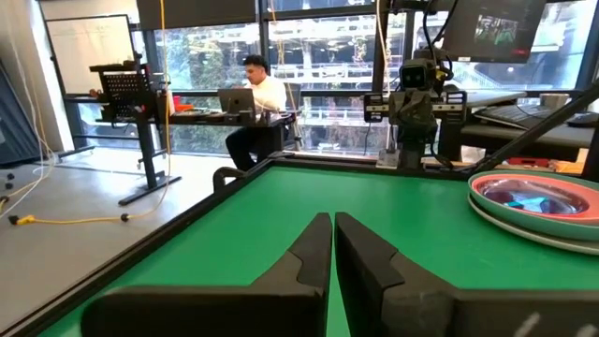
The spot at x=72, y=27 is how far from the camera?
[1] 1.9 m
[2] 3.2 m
[2] 3.2 m
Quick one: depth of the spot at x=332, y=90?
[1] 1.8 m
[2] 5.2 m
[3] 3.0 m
[3] 3.0 m
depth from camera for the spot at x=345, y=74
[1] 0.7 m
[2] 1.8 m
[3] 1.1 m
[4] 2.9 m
[4] 2.9 m
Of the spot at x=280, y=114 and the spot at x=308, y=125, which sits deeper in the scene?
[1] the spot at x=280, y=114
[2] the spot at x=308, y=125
[2] the spot at x=308, y=125
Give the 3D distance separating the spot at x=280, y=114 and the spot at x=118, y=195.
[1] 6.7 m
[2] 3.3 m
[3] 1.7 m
[3] 1.7 m
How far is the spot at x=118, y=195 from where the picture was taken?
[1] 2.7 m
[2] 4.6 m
[1] 2.7 m
